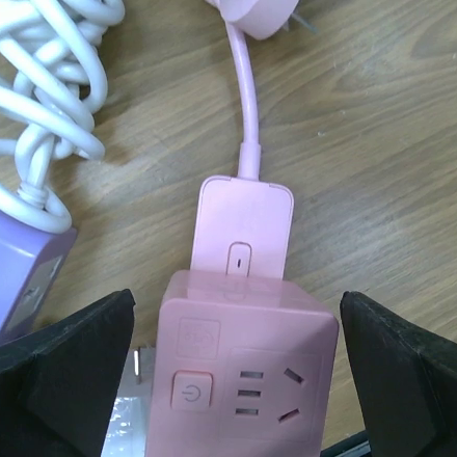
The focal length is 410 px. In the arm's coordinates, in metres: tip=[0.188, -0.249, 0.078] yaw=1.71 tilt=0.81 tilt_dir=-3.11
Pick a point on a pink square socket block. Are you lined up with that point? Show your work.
Pink square socket block: at (246, 347)
Where the gripper would land if lowered vertically: (237, 299)
Gap right in the image ≈ 0.000 m
Gap up in the image ≈ -0.011 m
Image right, in the arm's axes = (cos(yaw), sin(yaw)) = (cos(1.71), sin(1.71)) = (-0.139, 0.990)
Image up, in the arm's axes = (-sin(yaw), cos(yaw)) = (-0.990, -0.139)
Move = gap right · image right + gap up · image up = 0.000 · (-0.139, 0.990) + (-0.011) · (-0.990, -0.139) = (0.011, 0.002) m
New position = tip + move = (0.188, -0.249) + (0.011, 0.002) = (0.199, -0.247) m
Length of the move = √(0.011² + 0.002²) = 0.011 m
Lined up (within 0.02 m)? 0.011 < 0.02, so yes
